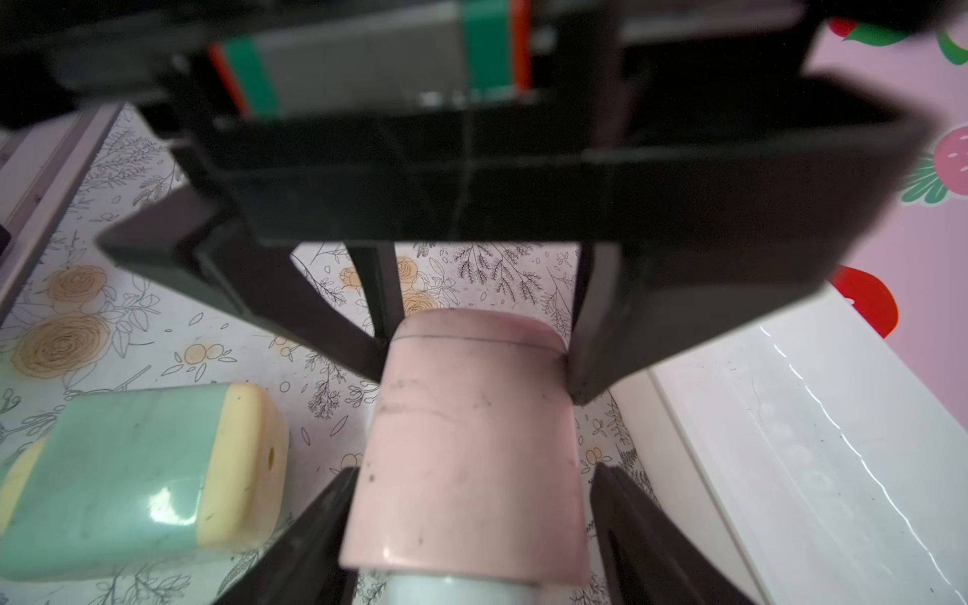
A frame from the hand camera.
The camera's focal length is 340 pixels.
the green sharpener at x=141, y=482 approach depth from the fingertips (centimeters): 1
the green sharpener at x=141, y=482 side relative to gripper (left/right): left
